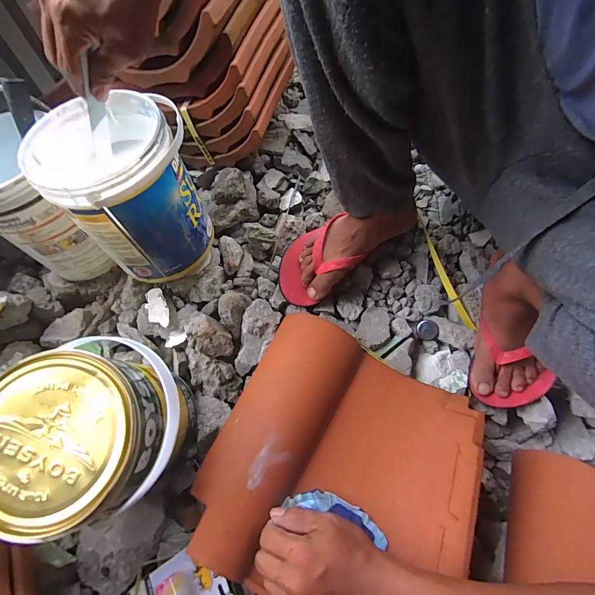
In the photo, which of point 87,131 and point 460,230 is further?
point 460,230

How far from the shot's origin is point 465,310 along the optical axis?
559 mm

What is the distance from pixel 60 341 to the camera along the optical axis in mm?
572

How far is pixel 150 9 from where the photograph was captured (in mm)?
305

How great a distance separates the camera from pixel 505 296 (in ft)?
1.655

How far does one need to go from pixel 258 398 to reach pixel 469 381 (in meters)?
0.335

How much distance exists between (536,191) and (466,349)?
29.9cm

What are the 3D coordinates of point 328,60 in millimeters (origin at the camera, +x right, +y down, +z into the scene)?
(26, -200, 280)

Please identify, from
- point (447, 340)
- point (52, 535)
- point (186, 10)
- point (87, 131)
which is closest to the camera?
point (52, 535)

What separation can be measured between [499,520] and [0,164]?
0.904 metres

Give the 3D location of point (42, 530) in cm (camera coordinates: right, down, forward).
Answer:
(-21.8, 19.9, 28.3)

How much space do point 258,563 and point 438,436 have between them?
10.57 inches

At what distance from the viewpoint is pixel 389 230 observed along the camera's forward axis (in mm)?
532

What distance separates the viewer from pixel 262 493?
381 millimetres

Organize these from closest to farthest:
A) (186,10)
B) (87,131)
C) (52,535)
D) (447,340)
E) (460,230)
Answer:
(52,535) < (186,10) < (87,131) < (447,340) < (460,230)

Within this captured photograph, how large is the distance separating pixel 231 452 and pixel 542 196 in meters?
0.429

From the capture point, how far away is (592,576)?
0.394 metres

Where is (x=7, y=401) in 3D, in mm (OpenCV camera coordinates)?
(-273, 98, 312)

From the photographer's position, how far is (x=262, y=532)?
0.364 metres

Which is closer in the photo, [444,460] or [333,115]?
[333,115]

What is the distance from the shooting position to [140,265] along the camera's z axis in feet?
1.581

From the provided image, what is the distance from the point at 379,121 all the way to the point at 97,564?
0.617m
